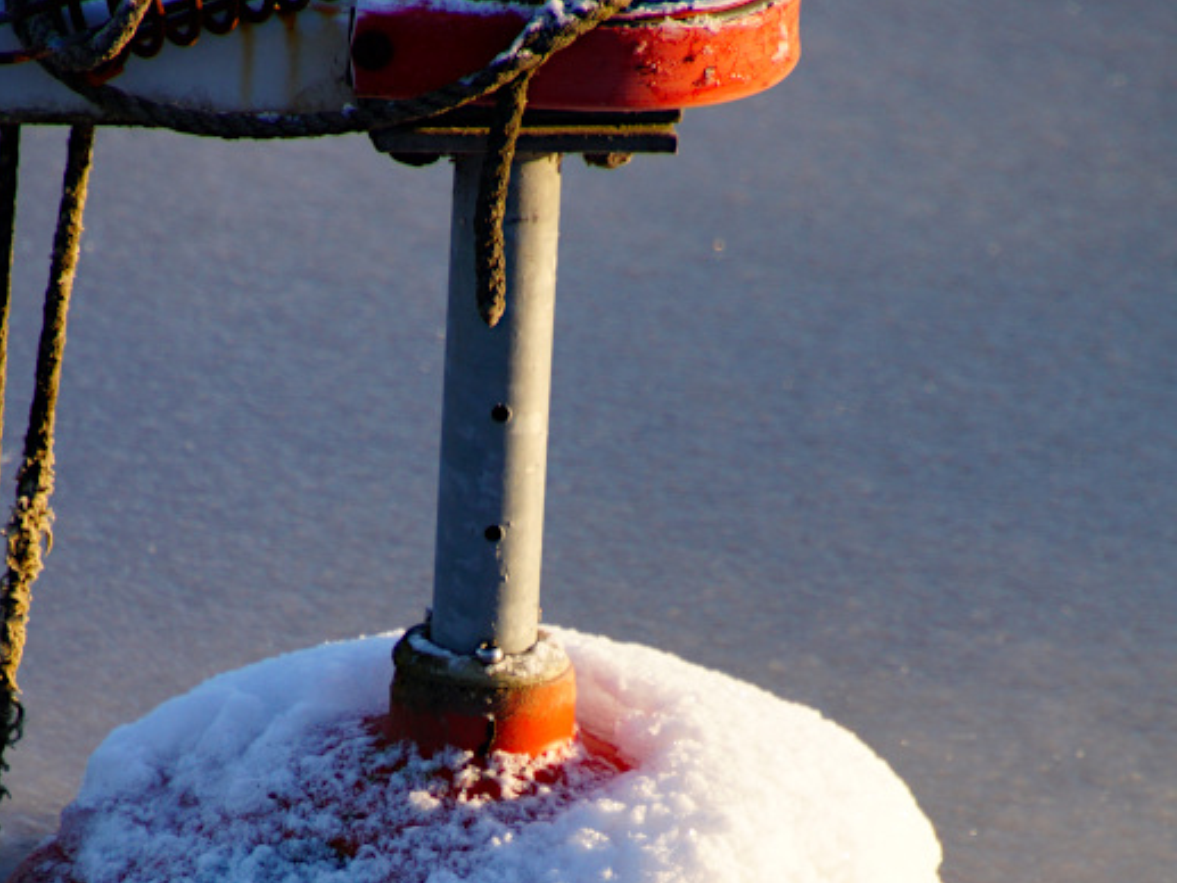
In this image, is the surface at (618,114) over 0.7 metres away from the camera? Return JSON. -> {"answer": true}
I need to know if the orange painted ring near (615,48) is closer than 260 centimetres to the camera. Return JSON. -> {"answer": true}
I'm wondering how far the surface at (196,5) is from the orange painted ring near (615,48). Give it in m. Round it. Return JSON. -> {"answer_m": 0.14}
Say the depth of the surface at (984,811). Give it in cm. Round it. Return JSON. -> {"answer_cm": 140}
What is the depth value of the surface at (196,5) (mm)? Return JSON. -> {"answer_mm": 1040}
